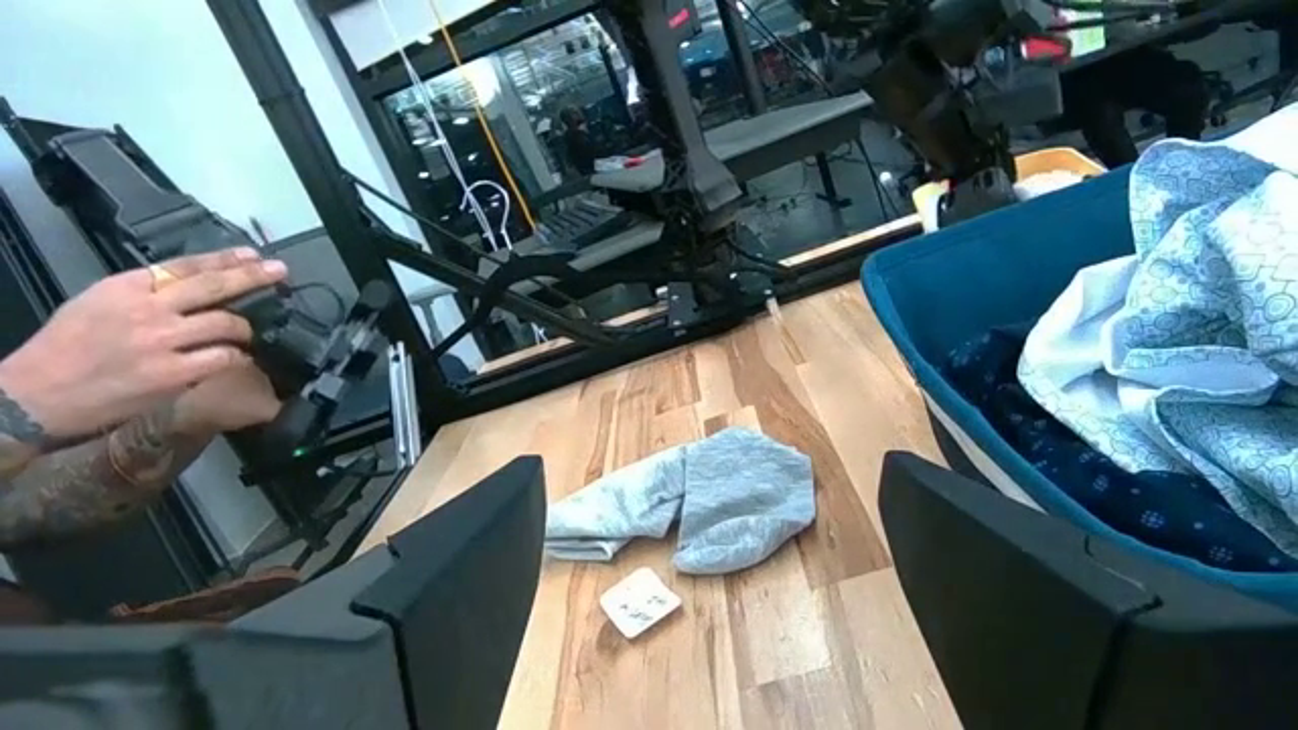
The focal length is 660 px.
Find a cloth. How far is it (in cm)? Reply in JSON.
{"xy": [727, 479], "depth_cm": 42.2}
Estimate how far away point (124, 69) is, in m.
2.520
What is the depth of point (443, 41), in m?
3.211
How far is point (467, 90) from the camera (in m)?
3.291
